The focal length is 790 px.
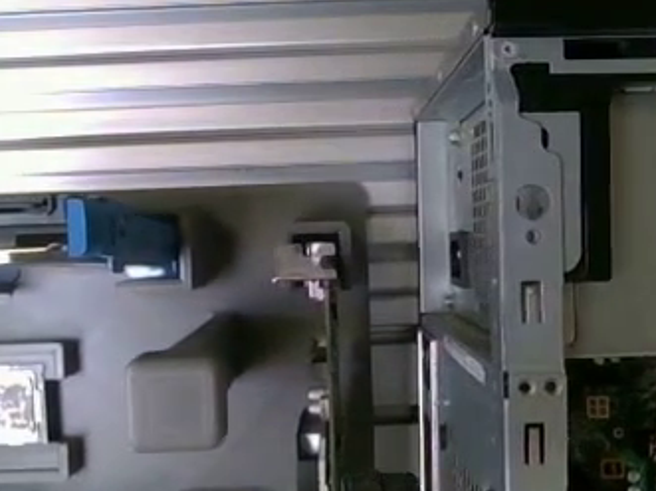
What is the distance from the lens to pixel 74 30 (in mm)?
380

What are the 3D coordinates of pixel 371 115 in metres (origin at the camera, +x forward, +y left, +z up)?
(0.380, -0.021, 0.063)

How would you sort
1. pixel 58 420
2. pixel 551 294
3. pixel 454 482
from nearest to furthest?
pixel 551 294 < pixel 454 482 < pixel 58 420

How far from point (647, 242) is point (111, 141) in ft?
0.837

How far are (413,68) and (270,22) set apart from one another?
7.2cm

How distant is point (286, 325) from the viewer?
1.221 feet

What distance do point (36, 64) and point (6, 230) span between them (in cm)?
18.2

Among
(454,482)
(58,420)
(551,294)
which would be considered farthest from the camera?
(58,420)

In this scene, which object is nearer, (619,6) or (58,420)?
(619,6)

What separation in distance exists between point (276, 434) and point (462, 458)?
0.412 ft

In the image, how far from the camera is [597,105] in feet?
0.695

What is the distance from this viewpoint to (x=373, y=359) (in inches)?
14.97

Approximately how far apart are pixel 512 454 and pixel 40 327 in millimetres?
248

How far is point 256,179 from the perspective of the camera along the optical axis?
0.380 metres

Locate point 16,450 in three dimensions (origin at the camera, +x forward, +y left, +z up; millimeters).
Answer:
(363, 145, -96)

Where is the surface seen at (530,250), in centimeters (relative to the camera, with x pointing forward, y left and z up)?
(20.8, -5.4, -0.1)

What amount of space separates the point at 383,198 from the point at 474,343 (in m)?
0.134

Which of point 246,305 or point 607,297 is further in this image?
point 246,305

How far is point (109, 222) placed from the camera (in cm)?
23.1

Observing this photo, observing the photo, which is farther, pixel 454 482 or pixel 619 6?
pixel 454 482

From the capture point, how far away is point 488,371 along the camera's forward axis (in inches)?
8.90

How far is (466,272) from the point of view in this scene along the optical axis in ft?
1.068

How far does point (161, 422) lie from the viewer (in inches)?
9.27
